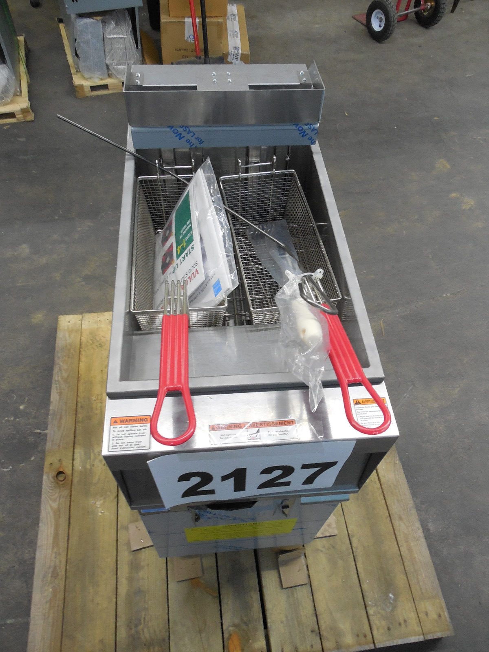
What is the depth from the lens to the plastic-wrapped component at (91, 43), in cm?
273.4
